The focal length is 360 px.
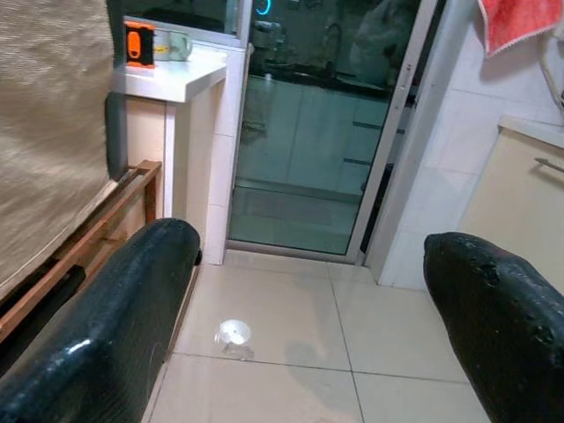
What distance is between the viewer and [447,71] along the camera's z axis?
1106 millimetres

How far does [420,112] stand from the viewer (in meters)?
1.225

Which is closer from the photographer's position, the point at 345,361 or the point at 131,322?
the point at 131,322

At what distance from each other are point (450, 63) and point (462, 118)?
0.172 metres

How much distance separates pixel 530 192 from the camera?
3.289ft

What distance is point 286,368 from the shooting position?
1.011 m

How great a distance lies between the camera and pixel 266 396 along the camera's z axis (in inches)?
36.69

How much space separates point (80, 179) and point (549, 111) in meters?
1.300

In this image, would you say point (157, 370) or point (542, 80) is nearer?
point (157, 370)

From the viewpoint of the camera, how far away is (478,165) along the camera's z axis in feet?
3.886

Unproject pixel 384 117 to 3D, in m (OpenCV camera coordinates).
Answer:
(0.371, -0.323, 1.289)

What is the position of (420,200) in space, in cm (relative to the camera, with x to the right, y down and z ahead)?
(48.3, -2.3, 124.1)

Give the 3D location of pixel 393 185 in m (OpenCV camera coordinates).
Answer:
(0.419, -0.081, 1.341)

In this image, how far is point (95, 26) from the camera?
0.411 meters

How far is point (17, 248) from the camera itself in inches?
13.07

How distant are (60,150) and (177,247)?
373mm

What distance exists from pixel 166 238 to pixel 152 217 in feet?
2.336

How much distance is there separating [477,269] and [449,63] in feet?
3.989

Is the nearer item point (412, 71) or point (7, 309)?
point (7, 309)

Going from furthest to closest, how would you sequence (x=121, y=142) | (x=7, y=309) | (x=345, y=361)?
(x=345, y=361) > (x=121, y=142) > (x=7, y=309)

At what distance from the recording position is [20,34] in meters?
0.300

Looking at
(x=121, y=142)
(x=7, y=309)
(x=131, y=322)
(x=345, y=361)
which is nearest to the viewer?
(x=131, y=322)

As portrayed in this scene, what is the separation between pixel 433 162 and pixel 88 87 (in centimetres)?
106.1
